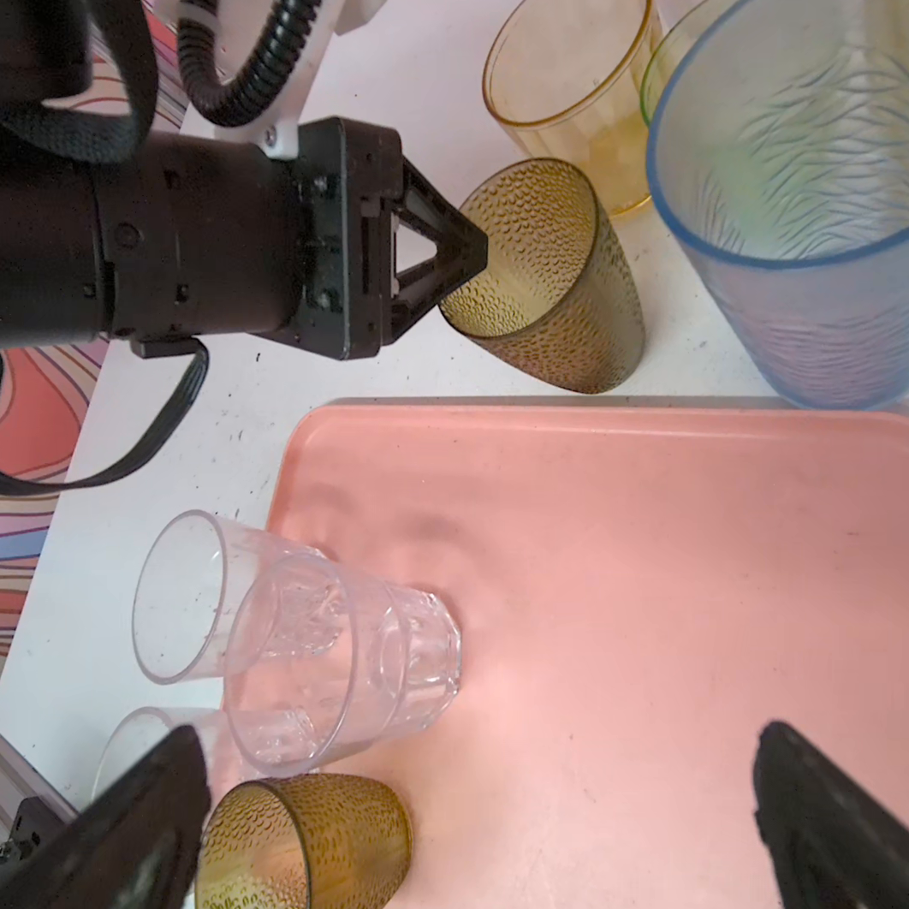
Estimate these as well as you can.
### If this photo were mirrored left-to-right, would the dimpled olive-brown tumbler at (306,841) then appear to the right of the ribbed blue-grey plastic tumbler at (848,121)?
yes

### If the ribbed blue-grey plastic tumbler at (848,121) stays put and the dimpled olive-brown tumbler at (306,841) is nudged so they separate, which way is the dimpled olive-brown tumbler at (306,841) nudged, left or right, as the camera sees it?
left

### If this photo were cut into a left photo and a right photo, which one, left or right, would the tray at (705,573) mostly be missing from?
left

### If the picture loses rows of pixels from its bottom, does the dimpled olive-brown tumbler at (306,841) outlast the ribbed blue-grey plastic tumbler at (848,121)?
no

